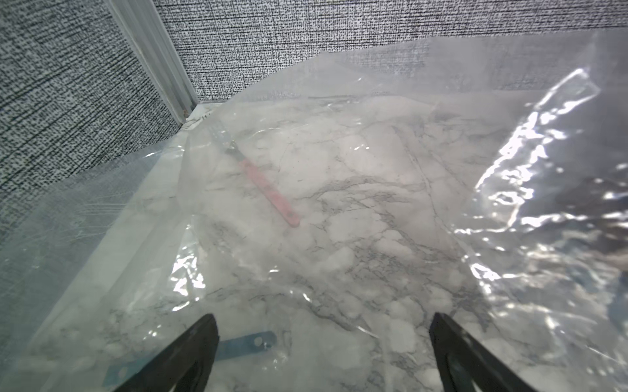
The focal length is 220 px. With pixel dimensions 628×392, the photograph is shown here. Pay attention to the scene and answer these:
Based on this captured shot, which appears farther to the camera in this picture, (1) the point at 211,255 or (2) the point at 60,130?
(2) the point at 60,130

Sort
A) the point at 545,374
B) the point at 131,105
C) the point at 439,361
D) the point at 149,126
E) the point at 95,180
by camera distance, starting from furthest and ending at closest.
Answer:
1. the point at 149,126
2. the point at 131,105
3. the point at 95,180
4. the point at 545,374
5. the point at 439,361

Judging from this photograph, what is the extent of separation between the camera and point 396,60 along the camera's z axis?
36.7 cm

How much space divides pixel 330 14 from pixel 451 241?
342mm

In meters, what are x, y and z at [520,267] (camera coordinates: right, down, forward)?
(0.169, 0.054, 0.183)

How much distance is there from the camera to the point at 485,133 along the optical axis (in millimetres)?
288

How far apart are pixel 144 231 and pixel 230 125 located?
6.89 inches

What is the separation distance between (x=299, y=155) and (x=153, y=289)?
0.639 feet

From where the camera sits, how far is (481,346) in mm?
69

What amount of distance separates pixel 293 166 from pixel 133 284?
18.6 centimetres

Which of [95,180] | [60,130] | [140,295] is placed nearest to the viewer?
[140,295]

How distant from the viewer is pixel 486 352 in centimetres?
6.7

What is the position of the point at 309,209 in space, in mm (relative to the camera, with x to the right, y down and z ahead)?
(-10, 11, 230)

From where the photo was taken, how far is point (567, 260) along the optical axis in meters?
0.184

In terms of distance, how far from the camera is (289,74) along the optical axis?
0.382m

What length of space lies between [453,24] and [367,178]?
0.286 m

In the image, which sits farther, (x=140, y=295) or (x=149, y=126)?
(x=149, y=126)

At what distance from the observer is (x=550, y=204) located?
0.218 meters

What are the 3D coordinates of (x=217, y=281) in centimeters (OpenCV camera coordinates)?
(-8.8, 6.7, 18.8)

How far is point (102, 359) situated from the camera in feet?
0.516

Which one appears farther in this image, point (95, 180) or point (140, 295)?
point (95, 180)

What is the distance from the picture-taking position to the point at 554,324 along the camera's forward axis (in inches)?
6.18

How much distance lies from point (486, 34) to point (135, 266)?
1.780 feet
